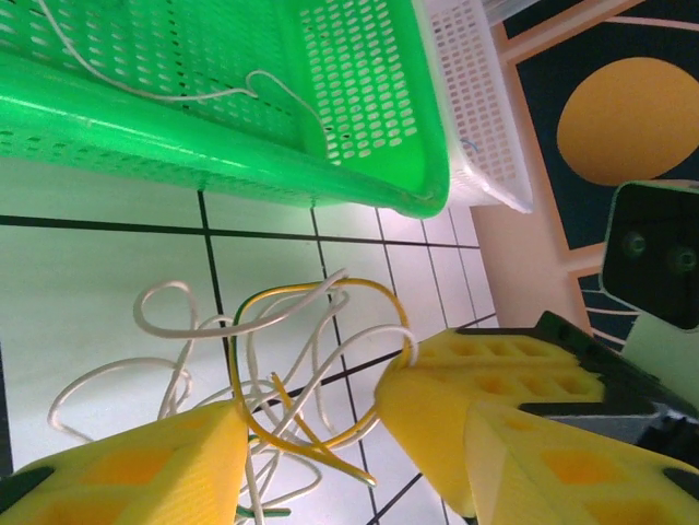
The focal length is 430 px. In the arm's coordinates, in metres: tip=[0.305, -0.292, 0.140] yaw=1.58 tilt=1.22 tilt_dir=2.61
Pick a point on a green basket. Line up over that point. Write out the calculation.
Green basket: pixel (351, 57)
Going straight down, the gripper lands at: (69, 446)
Error right in the image ≈ 0.099 m
Error up in the image ≈ 0.277 m
Image right, in the arm's axes = (cos(yaw), sin(yaw)) = (cos(1.58), sin(1.58)) = (-0.009, 1.000)
Image up, in the arm's axes = (-sin(yaw), cos(yaw)) = (-1.000, -0.009)
Move = error right * image right + error up * image up = 0.099 * (-0.009, 1.000) + 0.277 * (-1.000, -0.009) = (-0.278, 0.097) m
New position = tip + move = (0.305, -0.292) + (-0.278, 0.097) = (0.027, -0.195) m
Distance to move = sqrt((-0.278)^2 + 0.097^2) = 0.294 m
Lined up before the move (within 0.02 m)? 0.294 >= 0.02, so no
